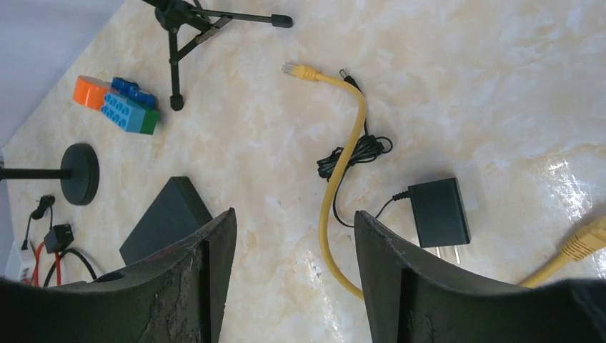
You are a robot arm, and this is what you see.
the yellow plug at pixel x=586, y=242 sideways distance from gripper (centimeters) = right 18.9
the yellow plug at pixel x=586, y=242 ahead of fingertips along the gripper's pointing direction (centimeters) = 1.3
